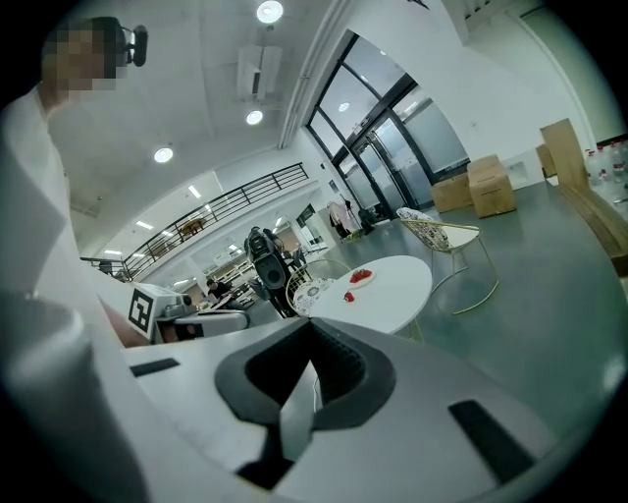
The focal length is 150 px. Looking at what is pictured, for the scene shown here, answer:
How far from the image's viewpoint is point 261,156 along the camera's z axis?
505.0 cm

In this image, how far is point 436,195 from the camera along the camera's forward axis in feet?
7.493

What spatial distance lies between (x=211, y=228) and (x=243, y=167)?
2.508 meters

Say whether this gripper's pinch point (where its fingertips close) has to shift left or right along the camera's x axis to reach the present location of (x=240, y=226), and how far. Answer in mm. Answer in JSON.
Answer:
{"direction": "left", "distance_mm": 2342}

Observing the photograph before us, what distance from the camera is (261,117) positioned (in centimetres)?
362.0

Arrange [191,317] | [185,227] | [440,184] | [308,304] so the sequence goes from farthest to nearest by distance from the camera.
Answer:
[185,227], [440,184], [308,304], [191,317]

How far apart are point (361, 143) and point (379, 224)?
2.515 metres

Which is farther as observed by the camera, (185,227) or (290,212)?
(290,212)

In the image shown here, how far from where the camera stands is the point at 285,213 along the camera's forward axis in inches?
218.06

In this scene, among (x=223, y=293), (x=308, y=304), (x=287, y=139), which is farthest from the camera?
(x=287, y=139)

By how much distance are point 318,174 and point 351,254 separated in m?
3.372

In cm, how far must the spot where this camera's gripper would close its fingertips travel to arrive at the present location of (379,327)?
34.1

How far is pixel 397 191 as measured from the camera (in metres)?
3.536

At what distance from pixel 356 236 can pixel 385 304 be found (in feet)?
14.717

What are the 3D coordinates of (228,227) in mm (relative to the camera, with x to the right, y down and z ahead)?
(-2709, -632, 4322)

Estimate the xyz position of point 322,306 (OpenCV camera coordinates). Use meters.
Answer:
(0.039, 0.259, 0.628)

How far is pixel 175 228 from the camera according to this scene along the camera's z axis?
12.598ft

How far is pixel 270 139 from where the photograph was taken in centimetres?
491.9

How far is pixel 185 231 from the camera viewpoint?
402.1cm

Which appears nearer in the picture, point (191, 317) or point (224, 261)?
point (191, 317)

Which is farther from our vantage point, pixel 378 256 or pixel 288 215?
pixel 288 215

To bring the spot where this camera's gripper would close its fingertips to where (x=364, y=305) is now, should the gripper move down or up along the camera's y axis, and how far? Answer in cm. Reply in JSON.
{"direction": "down", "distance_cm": 14.3}

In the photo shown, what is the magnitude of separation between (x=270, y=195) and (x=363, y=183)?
10.195 feet

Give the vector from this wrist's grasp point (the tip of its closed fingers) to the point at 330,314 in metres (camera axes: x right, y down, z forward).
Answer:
(0.070, 0.202, 0.424)

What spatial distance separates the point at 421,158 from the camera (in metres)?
2.584

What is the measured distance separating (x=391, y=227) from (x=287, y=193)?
11.786ft

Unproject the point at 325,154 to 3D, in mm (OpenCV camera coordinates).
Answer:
(414, -3242, 4705)
